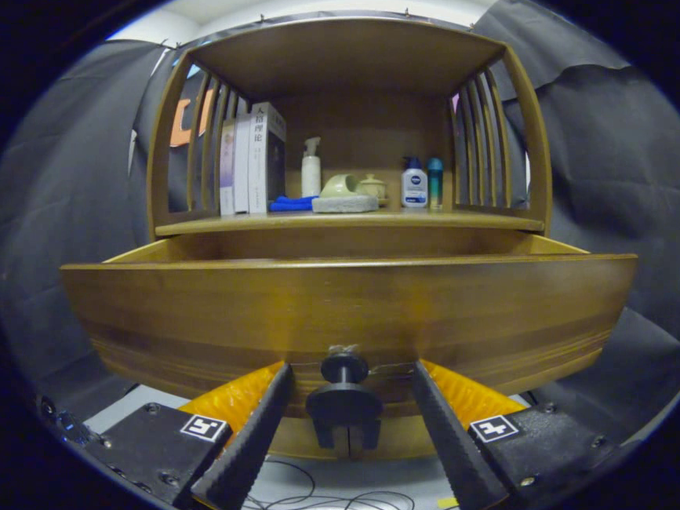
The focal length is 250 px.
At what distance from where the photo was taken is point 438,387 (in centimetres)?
10.2

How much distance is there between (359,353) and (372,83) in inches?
24.43

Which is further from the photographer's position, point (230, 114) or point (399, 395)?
point (230, 114)

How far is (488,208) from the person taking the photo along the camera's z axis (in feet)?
1.281

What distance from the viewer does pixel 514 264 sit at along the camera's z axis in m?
0.120

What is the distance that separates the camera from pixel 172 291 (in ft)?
0.432

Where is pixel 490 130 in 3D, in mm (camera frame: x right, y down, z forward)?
(282, -281, 363)

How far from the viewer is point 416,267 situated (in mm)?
123

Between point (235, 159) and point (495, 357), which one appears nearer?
point (495, 357)

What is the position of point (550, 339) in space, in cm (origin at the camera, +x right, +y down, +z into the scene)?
(16.3, 7.4, 13.4)

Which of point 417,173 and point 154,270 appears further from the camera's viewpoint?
point 417,173

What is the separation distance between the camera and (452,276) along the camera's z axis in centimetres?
12.3

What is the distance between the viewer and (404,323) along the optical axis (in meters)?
0.131

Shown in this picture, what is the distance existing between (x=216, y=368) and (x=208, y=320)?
4.6 cm

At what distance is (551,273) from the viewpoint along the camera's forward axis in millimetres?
120

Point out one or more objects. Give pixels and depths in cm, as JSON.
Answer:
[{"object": "drawer", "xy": [350, 307], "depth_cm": 13.0}]

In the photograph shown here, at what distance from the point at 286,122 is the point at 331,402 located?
65.1cm

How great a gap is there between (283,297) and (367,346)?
5.7cm
